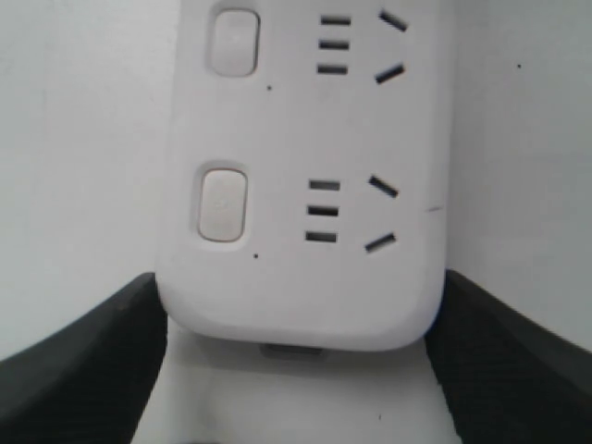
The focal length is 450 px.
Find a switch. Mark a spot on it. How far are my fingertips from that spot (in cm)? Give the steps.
Where the fingertips would meet: at (300, 322), depth ≈ 12.0 cm
Switch: at (237, 25), depth ≈ 11.8 cm
Ahead = object depth − fingertip depth = 11.8 − 12.0 = -0.2 cm
Right of the fingertips ≈ -1.6 cm
Down from the fingertips ≈ -7.7 cm
Distance = √(ahead² + right² + down²) = √((-0.2)² + (-1.6)² + (-7.7)²) = 7.9 cm
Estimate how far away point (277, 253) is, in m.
0.110
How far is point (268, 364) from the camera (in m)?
0.136
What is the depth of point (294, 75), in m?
0.115
